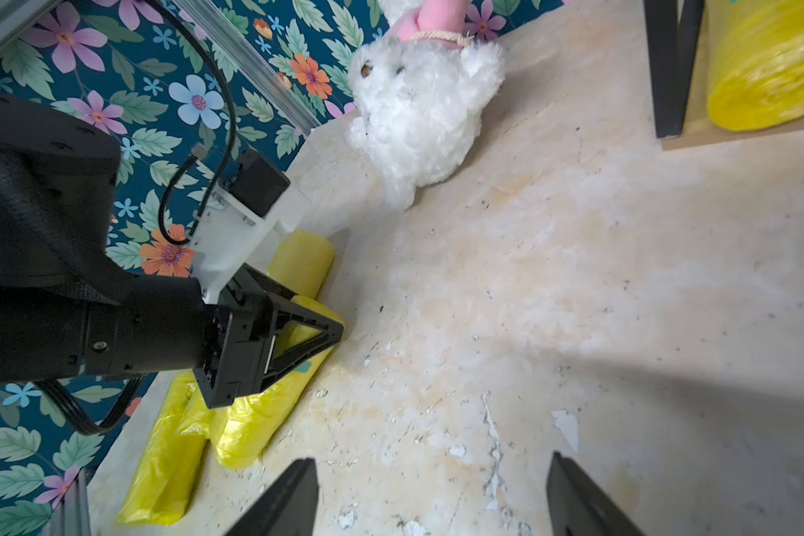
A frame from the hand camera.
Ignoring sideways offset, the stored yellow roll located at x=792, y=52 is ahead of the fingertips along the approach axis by 4.2 in.
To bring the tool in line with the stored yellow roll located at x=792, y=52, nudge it right.
